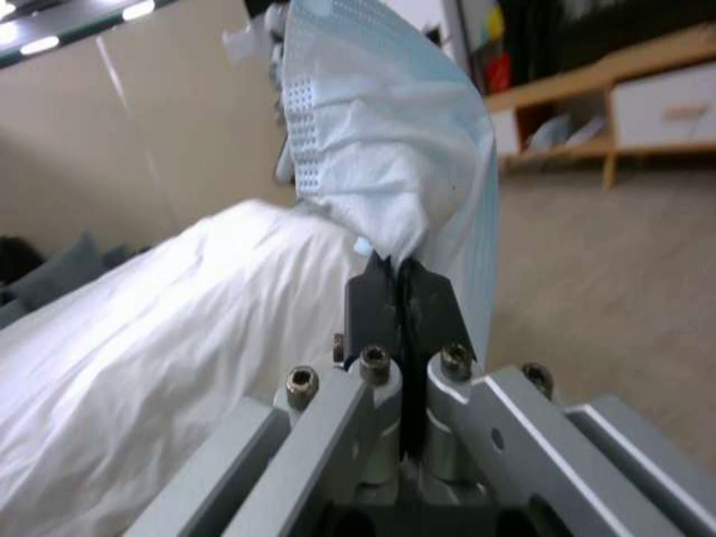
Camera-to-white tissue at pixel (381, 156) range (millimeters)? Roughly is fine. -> 132 mm
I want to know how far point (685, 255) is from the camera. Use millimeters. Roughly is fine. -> 1127 mm
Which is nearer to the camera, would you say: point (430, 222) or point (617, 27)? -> point (430, 222)
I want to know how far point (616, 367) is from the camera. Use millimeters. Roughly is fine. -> 912 mm
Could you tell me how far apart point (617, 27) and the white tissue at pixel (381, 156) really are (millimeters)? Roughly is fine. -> 1971 mm
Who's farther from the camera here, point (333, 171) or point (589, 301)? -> point (589, 301)
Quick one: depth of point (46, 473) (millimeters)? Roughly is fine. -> 513 mm
